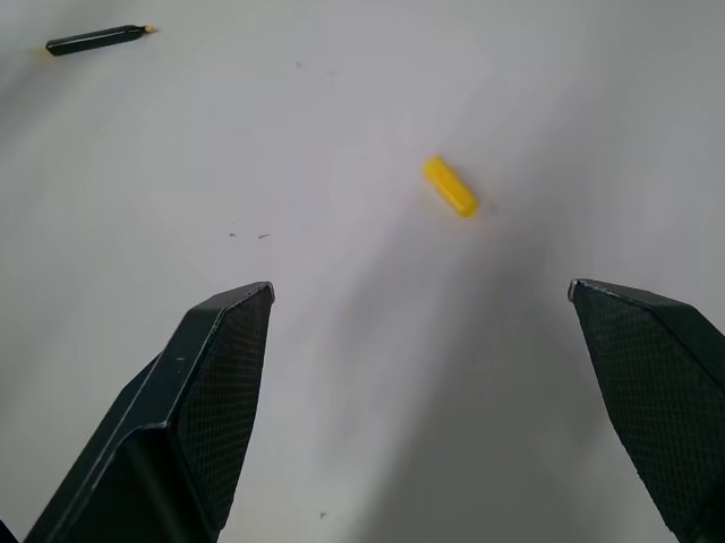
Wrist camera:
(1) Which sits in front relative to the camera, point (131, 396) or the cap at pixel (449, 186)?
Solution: point (131, 396)
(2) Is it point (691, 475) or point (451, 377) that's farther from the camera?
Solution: point (451, 377)
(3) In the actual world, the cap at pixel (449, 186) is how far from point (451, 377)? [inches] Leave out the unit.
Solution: 3.4
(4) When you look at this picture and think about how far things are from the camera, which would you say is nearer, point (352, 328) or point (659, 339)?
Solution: point (659, 339)
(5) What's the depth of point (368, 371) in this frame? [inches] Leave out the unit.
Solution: 7.1
